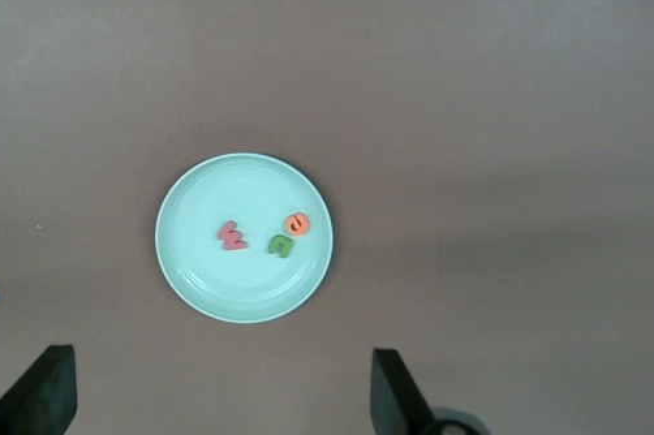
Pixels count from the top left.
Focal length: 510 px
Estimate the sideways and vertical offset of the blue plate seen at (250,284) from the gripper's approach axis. right: 0.003 meters / down: 0.116 meters
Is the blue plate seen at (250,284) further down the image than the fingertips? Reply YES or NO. NO
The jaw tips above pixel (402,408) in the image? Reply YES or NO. YES
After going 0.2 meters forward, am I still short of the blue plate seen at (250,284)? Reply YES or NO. YES
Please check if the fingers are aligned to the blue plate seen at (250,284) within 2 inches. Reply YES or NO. NO
